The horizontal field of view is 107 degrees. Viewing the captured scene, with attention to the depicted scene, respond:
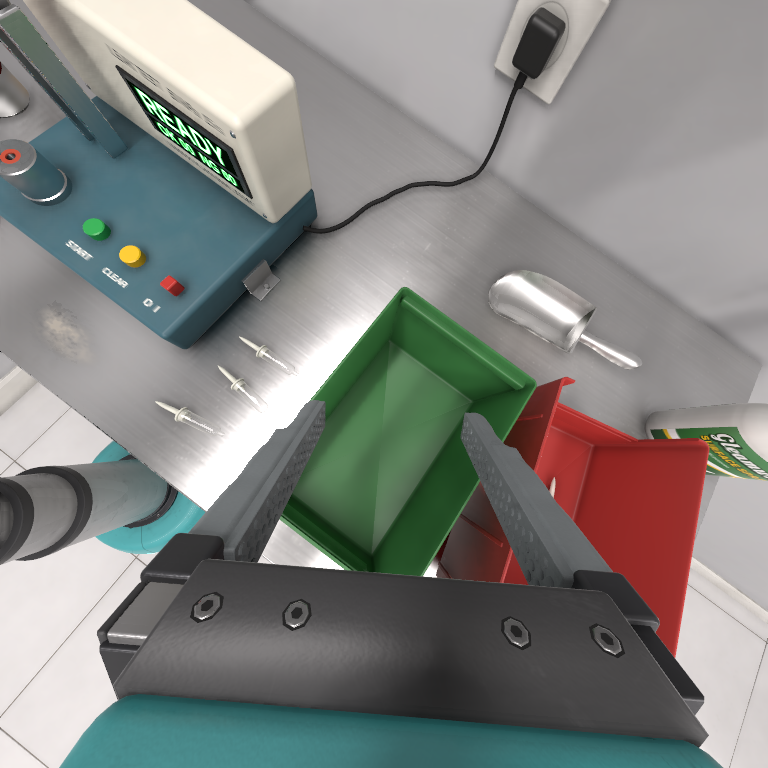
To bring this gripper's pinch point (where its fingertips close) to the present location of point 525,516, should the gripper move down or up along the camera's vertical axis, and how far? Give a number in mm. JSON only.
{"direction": "down", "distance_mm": 21}

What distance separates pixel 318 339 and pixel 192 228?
0.185 m

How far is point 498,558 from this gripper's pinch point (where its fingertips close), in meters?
0.162

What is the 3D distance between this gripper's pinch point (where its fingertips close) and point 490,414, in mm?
163

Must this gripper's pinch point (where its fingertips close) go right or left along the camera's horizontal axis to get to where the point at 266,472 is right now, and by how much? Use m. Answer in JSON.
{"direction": "left", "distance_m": 0.047}

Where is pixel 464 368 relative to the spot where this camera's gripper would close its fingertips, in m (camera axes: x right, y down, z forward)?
(0.083, -0.038, 0.142)

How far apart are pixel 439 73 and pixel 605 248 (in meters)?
0.348

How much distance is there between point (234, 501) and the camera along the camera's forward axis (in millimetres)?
84

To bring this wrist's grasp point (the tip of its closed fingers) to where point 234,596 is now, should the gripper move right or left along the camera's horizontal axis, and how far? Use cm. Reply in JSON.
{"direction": "left", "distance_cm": 3.2}

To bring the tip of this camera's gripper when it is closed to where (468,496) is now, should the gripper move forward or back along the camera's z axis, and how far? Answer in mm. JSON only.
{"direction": "forward", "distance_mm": 58}

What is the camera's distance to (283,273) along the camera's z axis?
37.8 centimetres

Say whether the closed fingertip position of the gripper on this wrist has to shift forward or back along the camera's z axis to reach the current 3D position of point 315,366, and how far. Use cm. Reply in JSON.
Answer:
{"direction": "forward", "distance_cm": 19.1}

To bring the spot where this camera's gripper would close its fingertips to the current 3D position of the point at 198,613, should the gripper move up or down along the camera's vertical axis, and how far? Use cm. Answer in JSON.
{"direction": "down", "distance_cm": 1.7}

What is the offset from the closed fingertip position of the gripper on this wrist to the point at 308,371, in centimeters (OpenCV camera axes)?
(-10.1, -3.7, 18.9)

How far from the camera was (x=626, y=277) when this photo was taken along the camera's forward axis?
1.433ft

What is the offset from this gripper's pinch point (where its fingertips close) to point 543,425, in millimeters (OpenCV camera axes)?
(136, 16, 83)

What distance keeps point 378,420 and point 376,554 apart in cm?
14.9

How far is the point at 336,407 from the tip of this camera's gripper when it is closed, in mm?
190

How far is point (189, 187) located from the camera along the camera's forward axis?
0.330m

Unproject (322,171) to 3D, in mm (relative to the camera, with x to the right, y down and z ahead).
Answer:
(-91, -313, 415)
